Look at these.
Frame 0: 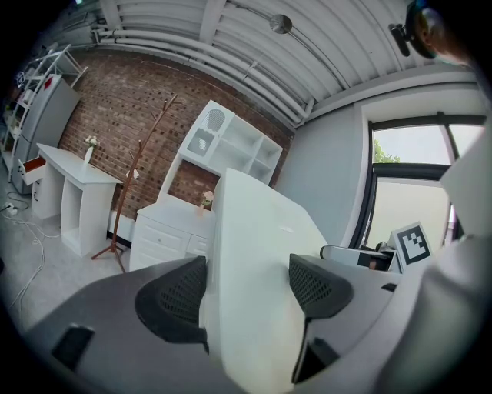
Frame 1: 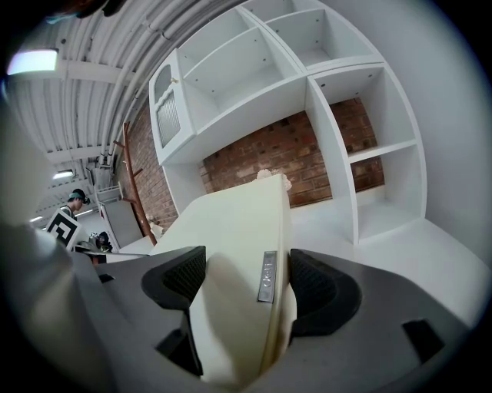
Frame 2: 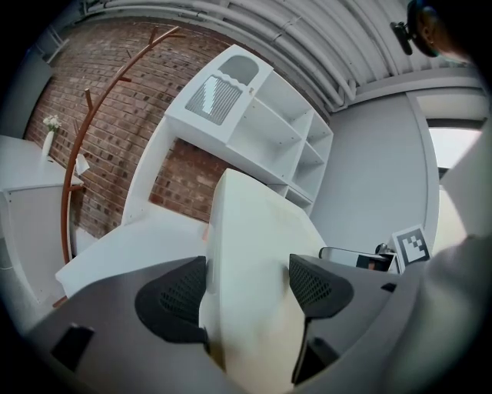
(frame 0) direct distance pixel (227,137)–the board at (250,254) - 1.46 metres
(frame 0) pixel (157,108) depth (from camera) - 1.00 metres
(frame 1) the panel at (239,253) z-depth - 0.09 metres
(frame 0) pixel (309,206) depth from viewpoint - 1.12 metres
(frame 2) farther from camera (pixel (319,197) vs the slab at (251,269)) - pixel (319,197)
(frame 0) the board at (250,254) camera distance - 0.09 metres
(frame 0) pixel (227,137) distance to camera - 1.31 metres
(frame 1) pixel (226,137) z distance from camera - 0.50 metres
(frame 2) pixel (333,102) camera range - 0.94 metres
